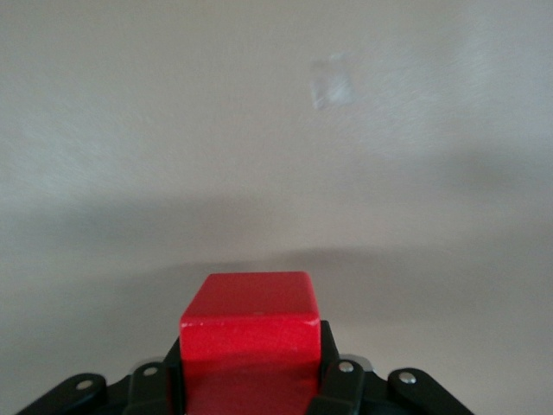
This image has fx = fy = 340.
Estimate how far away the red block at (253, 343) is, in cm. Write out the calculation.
Actual span ≈ 4.8 cm
Endpoints: (181, 343), (320, 343)
Apparent span = 320 - 181 = 139 px
Depth = focal length × actual span / apparent span = 340 × 4.8 / 139 = 11.7 cm
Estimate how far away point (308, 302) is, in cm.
12.5
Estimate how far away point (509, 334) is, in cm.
22.5
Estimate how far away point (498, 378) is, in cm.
22.9
